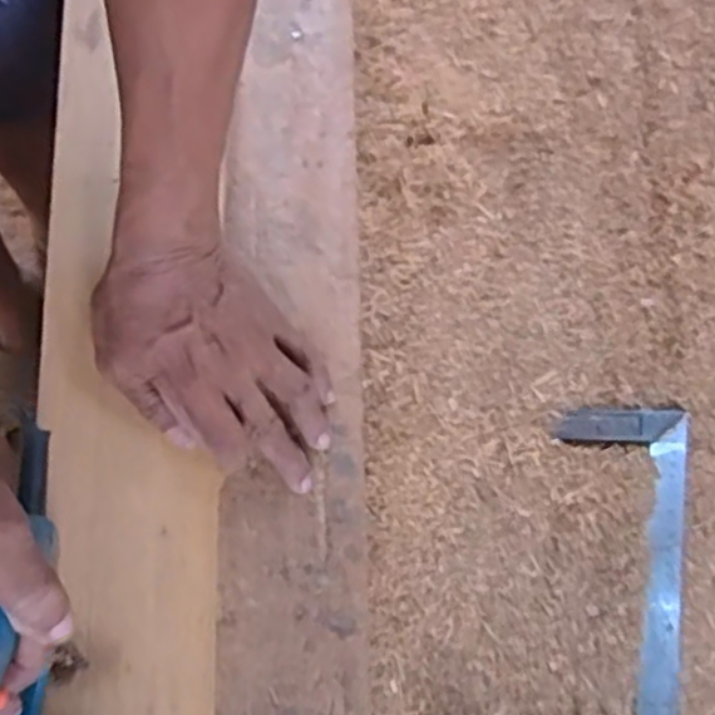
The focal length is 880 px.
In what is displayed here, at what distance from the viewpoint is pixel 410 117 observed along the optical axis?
30.07 inches

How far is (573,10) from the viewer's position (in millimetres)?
834

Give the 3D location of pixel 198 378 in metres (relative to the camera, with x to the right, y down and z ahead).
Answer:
(-0.088, 0.012, 0.486)

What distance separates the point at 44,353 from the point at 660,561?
47.0 centimetres

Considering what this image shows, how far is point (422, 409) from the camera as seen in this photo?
2.398 feet

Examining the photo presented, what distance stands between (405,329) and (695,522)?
27.7 centimetres

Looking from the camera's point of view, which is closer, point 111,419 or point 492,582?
point 111,419

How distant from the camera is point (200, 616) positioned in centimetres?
48.5

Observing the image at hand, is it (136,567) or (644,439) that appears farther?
(644,439)

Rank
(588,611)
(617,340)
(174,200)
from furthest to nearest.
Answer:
(617,340), (588,611), (174,200)

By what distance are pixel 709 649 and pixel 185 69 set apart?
535mm

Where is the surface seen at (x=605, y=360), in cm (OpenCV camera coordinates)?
(20.9, 0.3, 75.3)

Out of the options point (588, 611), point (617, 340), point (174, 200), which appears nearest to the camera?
point (174, 200)

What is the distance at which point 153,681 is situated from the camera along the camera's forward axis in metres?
0.470

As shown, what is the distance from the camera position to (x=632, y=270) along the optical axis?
769 millimetres

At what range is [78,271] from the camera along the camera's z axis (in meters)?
0.526

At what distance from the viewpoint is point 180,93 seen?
1.427ft

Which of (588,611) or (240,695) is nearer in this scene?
(240,695)

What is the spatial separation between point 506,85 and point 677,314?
258mm

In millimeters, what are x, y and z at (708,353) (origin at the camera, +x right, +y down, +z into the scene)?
(281, -3, 717)

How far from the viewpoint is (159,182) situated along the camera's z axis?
17.94 inches

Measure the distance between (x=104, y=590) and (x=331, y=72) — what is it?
383mm

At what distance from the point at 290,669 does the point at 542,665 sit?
0.796 feet
